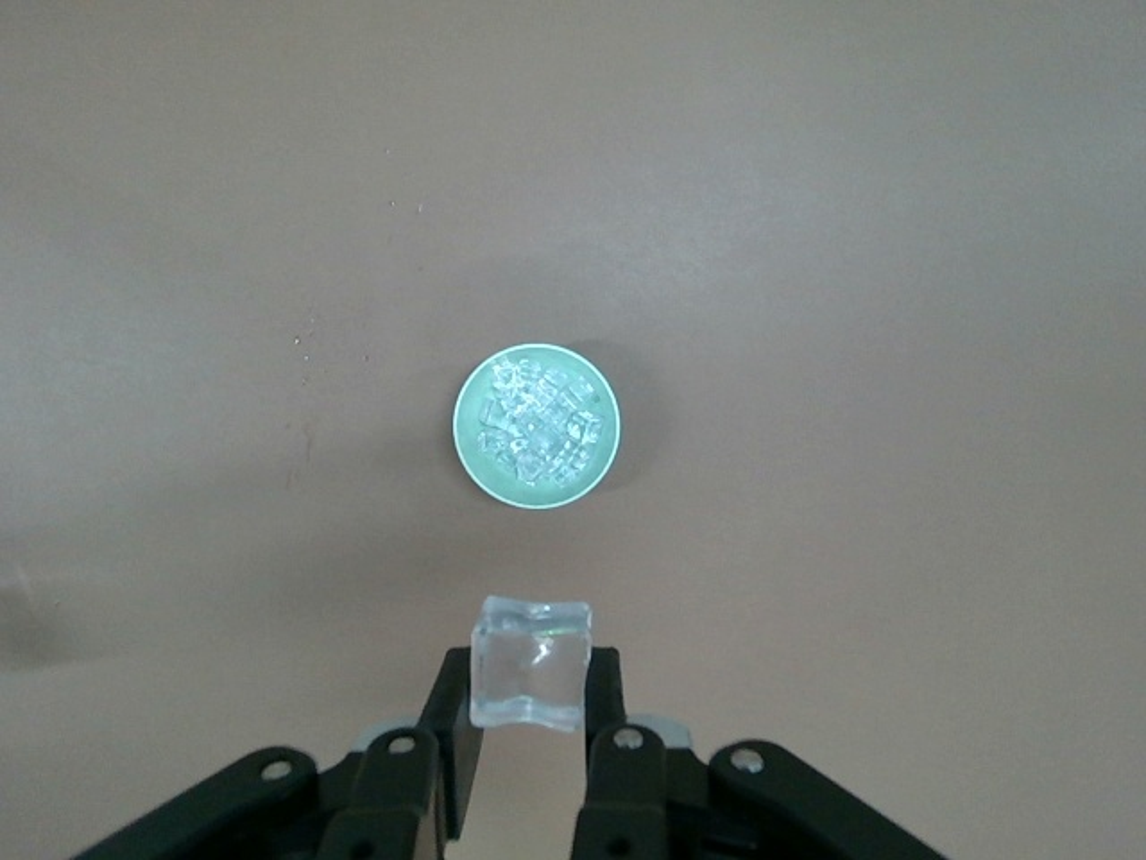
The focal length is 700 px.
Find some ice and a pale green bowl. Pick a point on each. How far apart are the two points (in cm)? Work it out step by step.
Ice: at (530, 653), depth ≈ 14.3 cm
Pale green bowl: at (504, 484), depth ≈ 59.0 cm
Offset in the image plane ≈ 5.2 cm
Depth offset = 59.0 − 14.3 = 44.7 cm
Distance = √(offset in the image plane² + depth offset²) = √(5.2² + 44.7²) = 45.0 cm
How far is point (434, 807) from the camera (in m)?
0.106
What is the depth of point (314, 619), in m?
0.640
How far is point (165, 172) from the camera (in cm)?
58.1
